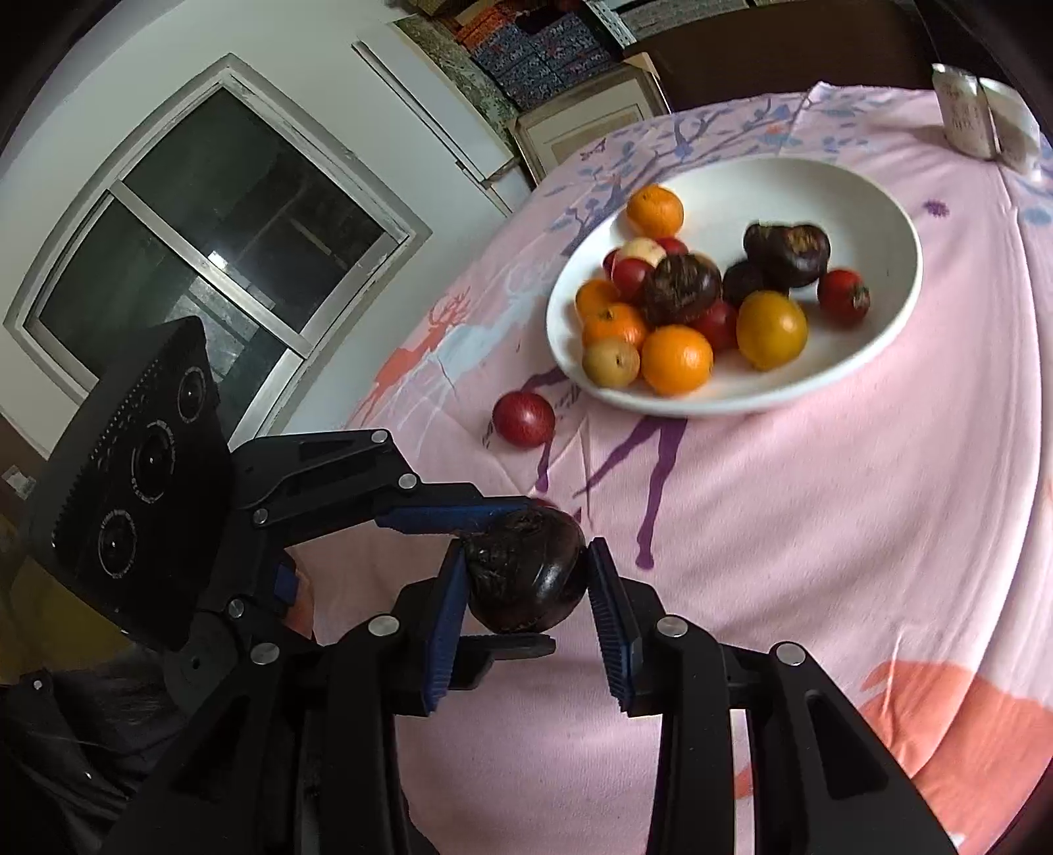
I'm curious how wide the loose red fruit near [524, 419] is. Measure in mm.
40 millimeters
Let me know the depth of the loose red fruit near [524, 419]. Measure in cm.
24.6 centimeters
